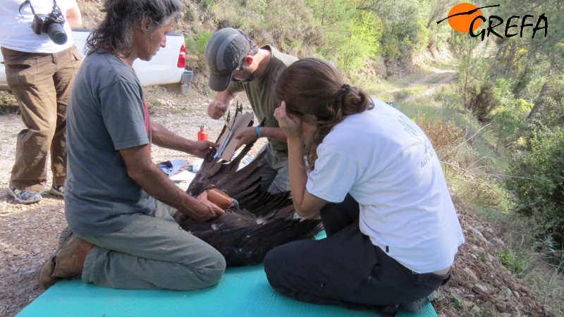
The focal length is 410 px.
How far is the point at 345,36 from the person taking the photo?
63.2 feet

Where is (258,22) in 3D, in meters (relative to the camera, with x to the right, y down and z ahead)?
(-0.82, -4.74, 14.19)

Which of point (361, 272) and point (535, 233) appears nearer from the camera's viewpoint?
point (361, 272)

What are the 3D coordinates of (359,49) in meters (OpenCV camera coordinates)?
(3.70, -5.17, 19.30)

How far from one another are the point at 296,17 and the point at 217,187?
14.9 m

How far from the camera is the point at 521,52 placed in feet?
40.3

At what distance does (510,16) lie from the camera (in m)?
11.4

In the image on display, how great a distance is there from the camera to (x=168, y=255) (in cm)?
247

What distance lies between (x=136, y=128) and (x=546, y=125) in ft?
36.7

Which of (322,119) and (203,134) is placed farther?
(203,134)

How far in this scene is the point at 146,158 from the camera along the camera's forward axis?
228cm

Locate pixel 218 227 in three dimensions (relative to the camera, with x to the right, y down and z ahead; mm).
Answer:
(-437, 481, 2814)

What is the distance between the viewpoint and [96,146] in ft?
7.41

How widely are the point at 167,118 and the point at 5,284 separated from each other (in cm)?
579

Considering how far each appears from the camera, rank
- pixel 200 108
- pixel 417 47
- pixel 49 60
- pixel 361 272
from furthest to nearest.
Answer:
pixel 417 47, pixel 200 108, pixel 49 60, pixel 361 272

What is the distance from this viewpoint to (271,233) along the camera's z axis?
2.76 m

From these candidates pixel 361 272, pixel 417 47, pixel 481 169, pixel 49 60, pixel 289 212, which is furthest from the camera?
pixel 417 47

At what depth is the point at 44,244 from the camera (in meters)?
3.32

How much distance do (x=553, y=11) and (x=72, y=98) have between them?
38.9 ft

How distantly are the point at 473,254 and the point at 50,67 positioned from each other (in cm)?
418

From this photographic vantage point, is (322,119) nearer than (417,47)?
Yes

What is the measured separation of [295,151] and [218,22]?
12049mm

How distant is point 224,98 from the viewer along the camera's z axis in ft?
12.7
